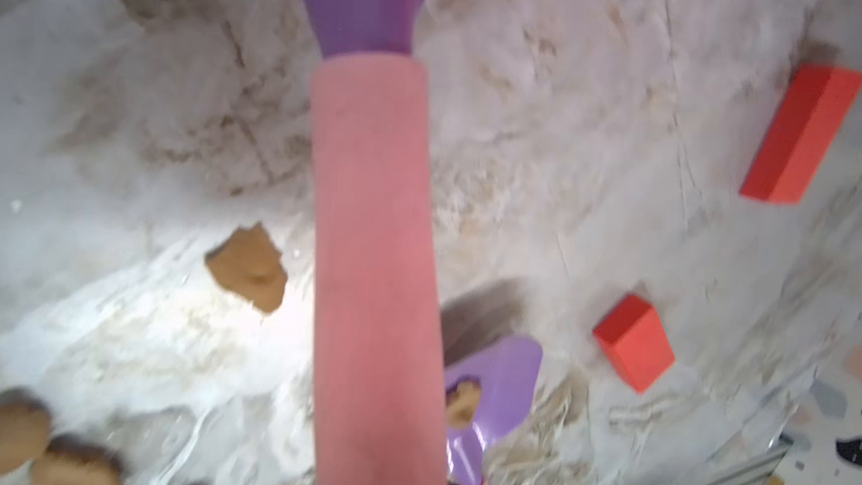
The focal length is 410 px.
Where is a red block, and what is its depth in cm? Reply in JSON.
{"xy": [823, 86], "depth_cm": 18.9}
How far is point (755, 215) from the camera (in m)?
0.237
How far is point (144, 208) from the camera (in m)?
0.119
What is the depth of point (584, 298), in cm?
21.2
